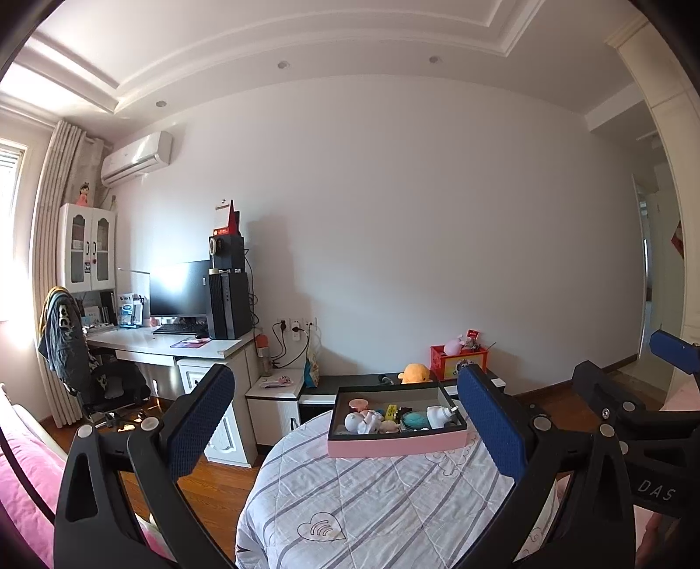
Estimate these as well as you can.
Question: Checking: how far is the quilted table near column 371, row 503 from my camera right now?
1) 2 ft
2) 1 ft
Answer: 2

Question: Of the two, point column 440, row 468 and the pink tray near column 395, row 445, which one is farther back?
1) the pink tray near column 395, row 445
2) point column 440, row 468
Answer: 1

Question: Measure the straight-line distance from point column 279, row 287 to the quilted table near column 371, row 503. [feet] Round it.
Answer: 5 ft

